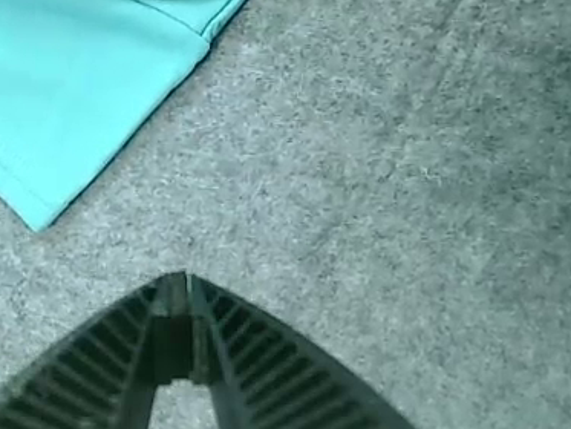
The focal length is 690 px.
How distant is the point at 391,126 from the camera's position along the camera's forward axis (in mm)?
256

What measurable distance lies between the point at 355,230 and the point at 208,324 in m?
0.15

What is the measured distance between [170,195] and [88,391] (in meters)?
0.17

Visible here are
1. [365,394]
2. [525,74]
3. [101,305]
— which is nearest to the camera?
[365,394]

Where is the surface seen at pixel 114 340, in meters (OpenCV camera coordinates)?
(-0.028, 0.021, 0.112)

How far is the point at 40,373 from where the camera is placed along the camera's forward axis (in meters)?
0.10

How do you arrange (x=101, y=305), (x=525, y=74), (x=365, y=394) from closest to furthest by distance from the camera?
(x=365, y=394) < (x=525, y=74) < (x=101, y=305)

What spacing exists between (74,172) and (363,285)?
120 mm

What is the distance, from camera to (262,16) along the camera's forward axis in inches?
10.09

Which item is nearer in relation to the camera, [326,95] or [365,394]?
[365,394]

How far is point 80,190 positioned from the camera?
0.27m

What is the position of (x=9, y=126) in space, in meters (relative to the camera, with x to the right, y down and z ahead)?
(-0.110, -0.035, 0.266)

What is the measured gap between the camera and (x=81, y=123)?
264 millimetres

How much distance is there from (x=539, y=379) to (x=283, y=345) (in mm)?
175

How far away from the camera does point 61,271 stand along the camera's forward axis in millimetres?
279

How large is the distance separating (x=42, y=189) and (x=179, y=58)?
0.251 feet

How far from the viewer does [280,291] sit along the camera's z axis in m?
0.27

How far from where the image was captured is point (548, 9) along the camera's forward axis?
246mm

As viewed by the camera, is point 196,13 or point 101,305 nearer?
point 196,13

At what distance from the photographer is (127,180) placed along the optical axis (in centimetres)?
27.0

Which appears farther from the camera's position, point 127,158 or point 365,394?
point 127,158

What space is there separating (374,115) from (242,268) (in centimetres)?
7.7

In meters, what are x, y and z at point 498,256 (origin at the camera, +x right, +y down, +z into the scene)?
(0.076, 0.015, 0.257)
